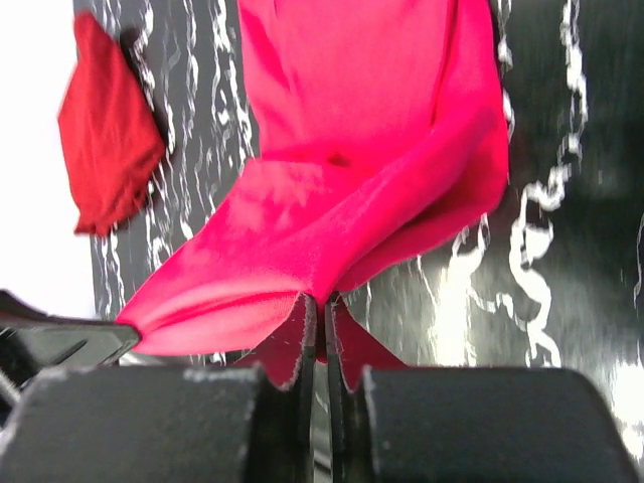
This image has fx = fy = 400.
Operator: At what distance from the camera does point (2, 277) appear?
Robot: 25.6 inches from the camera.
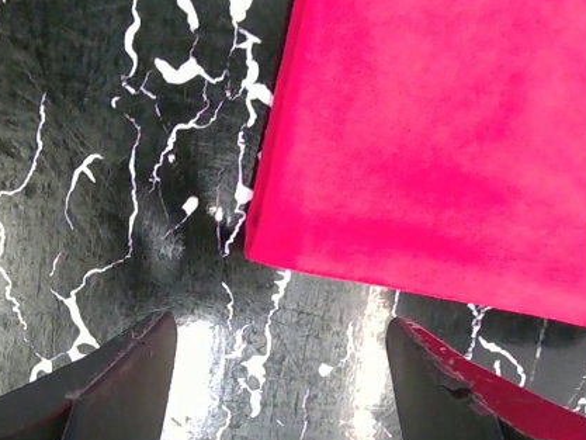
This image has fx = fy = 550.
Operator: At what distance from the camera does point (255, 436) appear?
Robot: 8.8 inches from the camera.
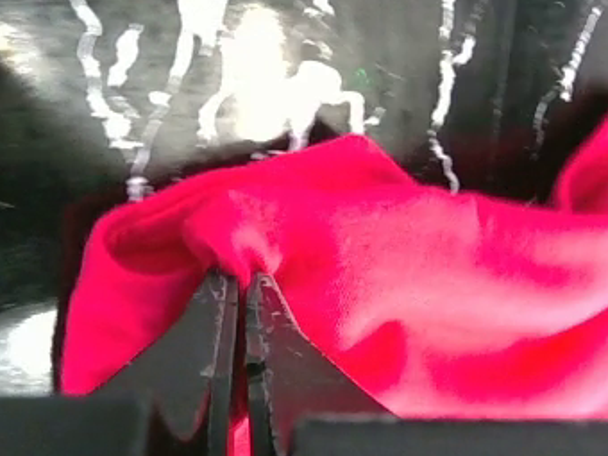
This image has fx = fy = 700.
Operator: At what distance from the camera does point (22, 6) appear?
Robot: 4.7 inches from the camera.
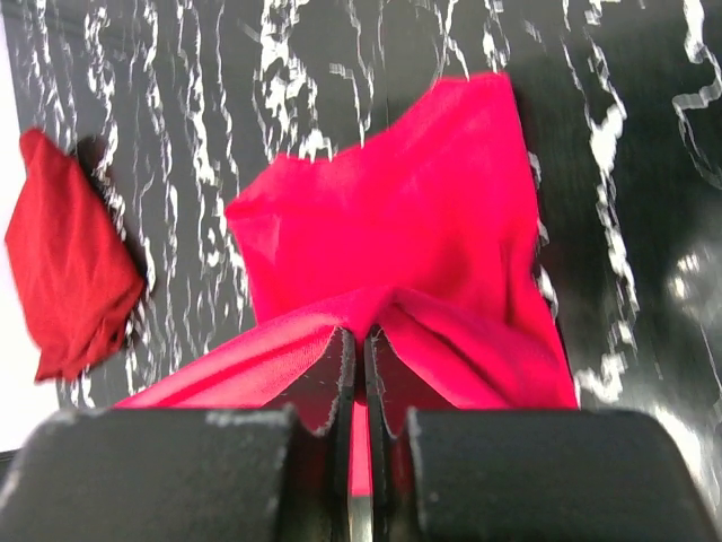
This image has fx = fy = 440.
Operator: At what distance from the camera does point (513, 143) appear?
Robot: 9.4 inches from the camera.
